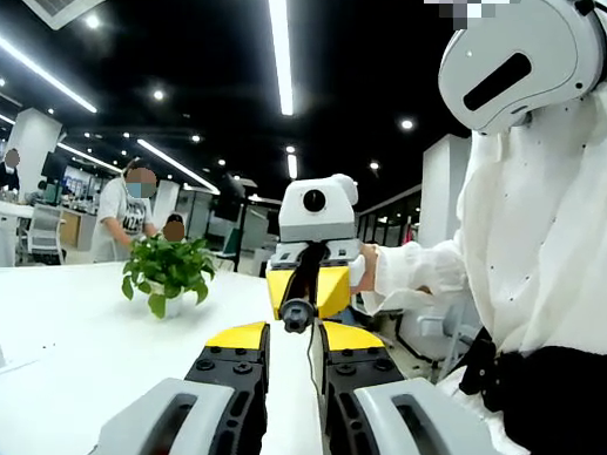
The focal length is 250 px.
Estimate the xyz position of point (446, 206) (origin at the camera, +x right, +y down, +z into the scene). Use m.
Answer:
(1.398, -0.187, 2.121)

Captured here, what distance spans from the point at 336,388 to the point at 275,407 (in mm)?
484

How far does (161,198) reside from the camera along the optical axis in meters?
4.913

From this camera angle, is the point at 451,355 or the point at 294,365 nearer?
the point at 294,365

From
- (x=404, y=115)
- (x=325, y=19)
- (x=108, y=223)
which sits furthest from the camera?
(x=404, y=115)

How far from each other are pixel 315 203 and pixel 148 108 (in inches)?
170.06

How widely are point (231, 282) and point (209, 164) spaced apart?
4274 millimetres

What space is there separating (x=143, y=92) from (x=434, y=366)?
4.767m

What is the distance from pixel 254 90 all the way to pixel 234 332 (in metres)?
3.247

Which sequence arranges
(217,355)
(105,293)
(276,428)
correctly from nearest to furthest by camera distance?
(217,355), (276,428), (105,293)

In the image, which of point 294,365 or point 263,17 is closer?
point 294,365

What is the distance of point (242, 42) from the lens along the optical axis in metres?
1.941

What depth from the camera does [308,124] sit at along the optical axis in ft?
11.076

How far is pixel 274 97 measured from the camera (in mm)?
2865

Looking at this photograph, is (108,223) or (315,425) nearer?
(315,425)

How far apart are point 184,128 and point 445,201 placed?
13.530 feet

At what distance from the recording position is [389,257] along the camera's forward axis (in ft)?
1.117

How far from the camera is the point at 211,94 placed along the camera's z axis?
2849 millimetres

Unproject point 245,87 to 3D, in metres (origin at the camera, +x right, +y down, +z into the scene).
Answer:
(-0.698, -1.748, 2.673)

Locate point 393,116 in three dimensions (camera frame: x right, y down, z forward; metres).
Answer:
(1.181, -1.409, 2.811)

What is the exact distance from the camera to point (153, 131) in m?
3.736

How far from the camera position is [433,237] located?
227.9 cm

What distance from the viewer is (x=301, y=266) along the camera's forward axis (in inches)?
7.84
